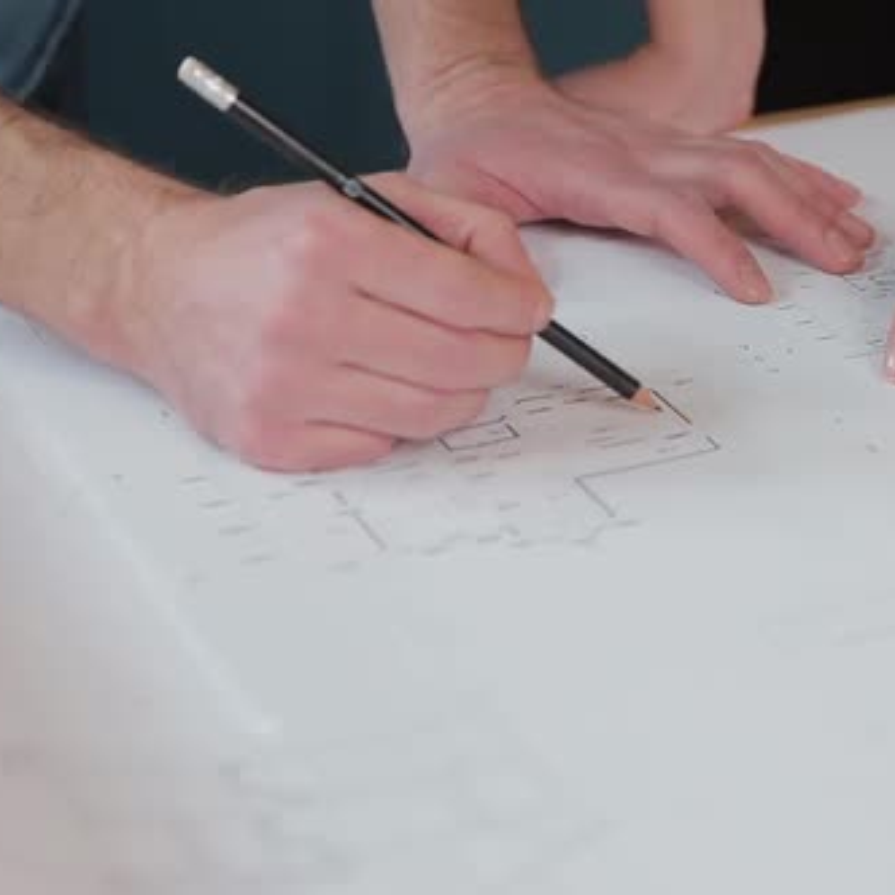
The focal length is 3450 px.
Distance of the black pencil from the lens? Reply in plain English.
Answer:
The estimated depth of the black pencil from the camera is 100.2 cm.
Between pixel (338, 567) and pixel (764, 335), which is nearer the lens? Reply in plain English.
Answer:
Of the two, pixel (764, 335) and pixel (338, 567), the one nearest the camera is pixel (338, 567).
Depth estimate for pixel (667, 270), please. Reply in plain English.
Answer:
In this image, the depth of pixel (667, 270) is roughly 115.1 cm.
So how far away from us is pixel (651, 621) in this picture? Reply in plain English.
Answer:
In camera coordinates, pixel (651, 621) has a depth of 93.5 cm.
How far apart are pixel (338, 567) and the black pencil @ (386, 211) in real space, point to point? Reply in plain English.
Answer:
Going straight from pixel (338, 567) to the black pencil @ (386, 211) covers 11.2 cm.
